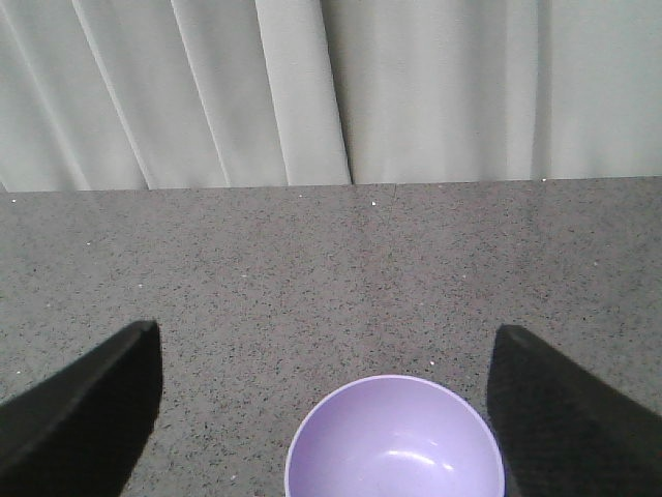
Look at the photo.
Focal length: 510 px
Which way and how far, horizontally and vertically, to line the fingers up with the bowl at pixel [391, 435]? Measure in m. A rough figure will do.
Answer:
right 0.05 / down 0.20
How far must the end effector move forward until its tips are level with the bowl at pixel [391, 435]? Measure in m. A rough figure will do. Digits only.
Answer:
0.19
